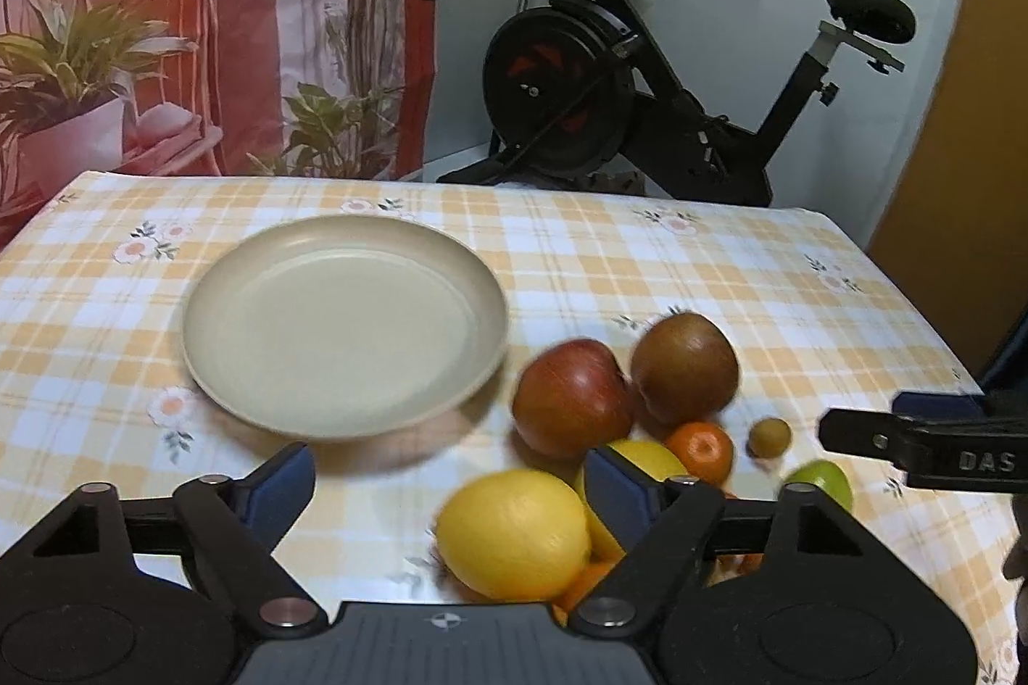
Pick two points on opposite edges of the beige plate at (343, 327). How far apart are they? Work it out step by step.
Real size ~ 19.5 cm
Edge pixels: (181, 349), (507, 305)
Size in the image = sqrt((507 - 181)**2 + (349 - 305)**2) = 329 px
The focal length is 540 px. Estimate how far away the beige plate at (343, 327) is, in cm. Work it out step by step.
Depth = focal length * real size / size in the image = 540 * 19.5 / 329 = 32.0 cm
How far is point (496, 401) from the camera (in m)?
0.304
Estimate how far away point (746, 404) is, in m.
0.313
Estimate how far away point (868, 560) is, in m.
0.057
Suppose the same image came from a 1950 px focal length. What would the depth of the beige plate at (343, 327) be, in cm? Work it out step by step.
Depth = focal length * real size / size in the image = 1950 * 19.5 / 329 = 115.6 cm
